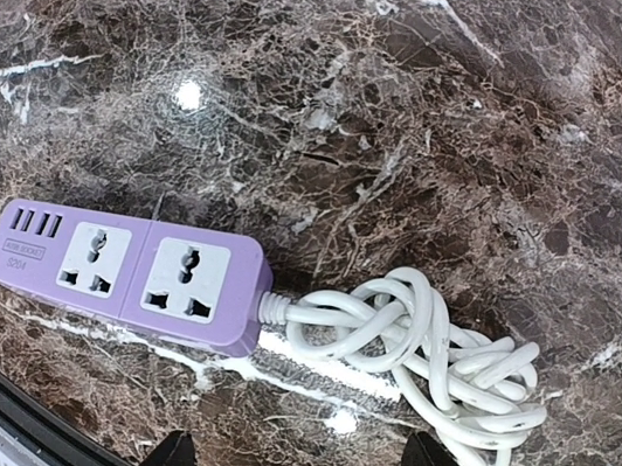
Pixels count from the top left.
Question: Compute the depth of pixel (200,28) in camera coordinates. Answer in m. Round it.
Answer: 0.19 m

Question: What's the camera's distance to pixel (599,442), in m? Round it.
Answer: 0.18 m

Question: Find the distance between pixel (277,225) and the camera. Answer in m. Round it.
Answer: 0.20 m

Question: what is distance of pixel (437,393) to the camera
Answer in m. Round it.
Answer: 0.15 m

Question: What is the distance between the camera and pixel (374,20), in m? Round it.
Answer: 0.18 m

Question: How far away from the viewer does pixel (318,88) sit, in m? Round it.
Answer: 0.19 m

Question: Measure pixel (437,393) to pixel (374,20), straight line. Answer in m. Round it.
Answer: 0.18 m

